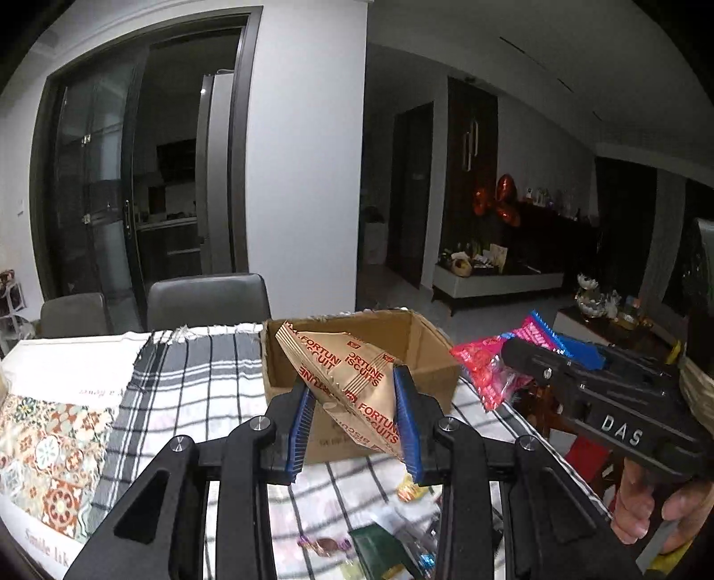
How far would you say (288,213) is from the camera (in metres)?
1.31

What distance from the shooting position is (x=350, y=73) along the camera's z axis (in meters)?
1.07

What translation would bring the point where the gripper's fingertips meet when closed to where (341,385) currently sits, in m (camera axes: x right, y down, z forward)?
(-0.004, -0.004, -0.031)

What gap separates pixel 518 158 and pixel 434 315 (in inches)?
81.33

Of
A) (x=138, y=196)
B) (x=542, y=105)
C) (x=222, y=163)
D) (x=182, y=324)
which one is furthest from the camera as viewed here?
(x=138, y=196)

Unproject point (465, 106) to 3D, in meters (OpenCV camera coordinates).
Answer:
(1.086, -1.909, 1.997)

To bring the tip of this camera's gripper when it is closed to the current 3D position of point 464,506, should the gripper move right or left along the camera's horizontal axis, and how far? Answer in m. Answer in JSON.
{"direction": "right", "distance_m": 0.025}

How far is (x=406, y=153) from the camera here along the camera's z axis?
2.92 m

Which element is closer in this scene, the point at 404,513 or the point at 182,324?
the point at 404,513

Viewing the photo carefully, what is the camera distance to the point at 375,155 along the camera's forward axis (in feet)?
10.78

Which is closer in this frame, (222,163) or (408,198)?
(222,163)

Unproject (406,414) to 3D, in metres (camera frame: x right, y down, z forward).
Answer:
(0.017, 0.036, 0.083)

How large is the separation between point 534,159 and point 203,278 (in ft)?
11.59

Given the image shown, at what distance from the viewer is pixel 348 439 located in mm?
309

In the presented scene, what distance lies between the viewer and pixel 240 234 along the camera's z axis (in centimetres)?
128.5

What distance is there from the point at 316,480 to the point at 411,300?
98.89 inches

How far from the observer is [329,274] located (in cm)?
151.8

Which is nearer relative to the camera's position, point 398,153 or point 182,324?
point 182,324

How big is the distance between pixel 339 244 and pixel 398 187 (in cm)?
218.1

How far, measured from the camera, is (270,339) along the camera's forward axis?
0.37 metres

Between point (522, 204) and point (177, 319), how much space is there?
3144 millimetres

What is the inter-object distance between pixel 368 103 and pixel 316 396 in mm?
3819

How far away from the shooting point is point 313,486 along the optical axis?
0.955ft

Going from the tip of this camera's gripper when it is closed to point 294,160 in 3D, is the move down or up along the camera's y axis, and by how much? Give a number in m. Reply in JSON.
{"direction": "up", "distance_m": 0.739}

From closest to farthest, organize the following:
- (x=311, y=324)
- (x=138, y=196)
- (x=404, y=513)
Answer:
1. (x=404, y=513)
2. (x=311, y=324)
3. (x=138, y=196)

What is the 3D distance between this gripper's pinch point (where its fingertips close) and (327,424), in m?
0.19

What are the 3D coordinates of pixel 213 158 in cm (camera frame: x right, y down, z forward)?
(-76.9, -79.7, 120.9)
